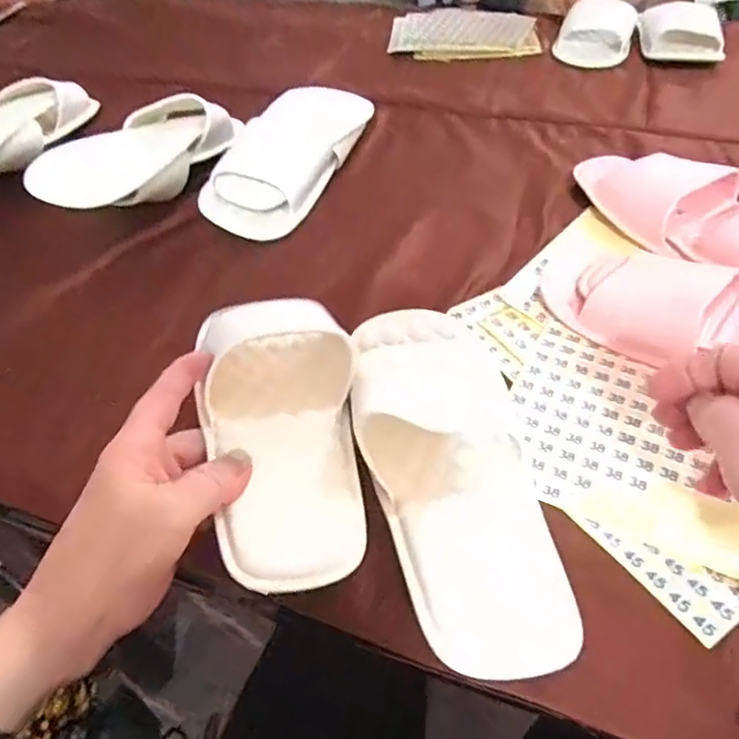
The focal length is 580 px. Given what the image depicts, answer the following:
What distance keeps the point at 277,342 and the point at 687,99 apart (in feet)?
2.00

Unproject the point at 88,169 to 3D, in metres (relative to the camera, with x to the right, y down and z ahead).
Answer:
(-0.247, -0.176, 0.514)

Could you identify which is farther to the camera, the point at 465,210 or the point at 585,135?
the point at 585,135

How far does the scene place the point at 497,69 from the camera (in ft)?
2.59

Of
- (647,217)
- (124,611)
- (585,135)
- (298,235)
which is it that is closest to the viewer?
(124,611)

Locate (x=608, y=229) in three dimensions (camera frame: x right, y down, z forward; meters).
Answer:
(0.205, -0.120, 0.500)

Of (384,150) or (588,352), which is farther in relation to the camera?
(384,150)

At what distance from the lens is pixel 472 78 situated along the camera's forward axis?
0.78 m

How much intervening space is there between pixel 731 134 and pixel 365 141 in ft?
1.31

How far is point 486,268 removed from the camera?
1.621 ft

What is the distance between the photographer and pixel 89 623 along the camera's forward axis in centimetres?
24.9

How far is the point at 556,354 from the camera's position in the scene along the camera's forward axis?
0.41 meters

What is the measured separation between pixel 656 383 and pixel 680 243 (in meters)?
0.23

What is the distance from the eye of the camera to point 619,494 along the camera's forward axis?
13.28 inches

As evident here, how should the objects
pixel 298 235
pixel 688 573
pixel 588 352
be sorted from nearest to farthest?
pixel 688 573 → pixel 588 352 → pixel 298 235

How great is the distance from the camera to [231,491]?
0.982 feet

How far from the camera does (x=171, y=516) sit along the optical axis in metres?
0.26

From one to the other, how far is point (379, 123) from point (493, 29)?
1.111 feet

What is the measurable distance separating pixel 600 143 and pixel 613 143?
1.3cm

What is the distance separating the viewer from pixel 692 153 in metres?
0.61

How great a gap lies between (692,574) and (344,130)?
1.613 ft

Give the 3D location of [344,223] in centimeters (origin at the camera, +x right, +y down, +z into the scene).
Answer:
(-2.4, -13.7, 55.0)

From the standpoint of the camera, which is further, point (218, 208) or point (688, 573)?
point (218, 208)
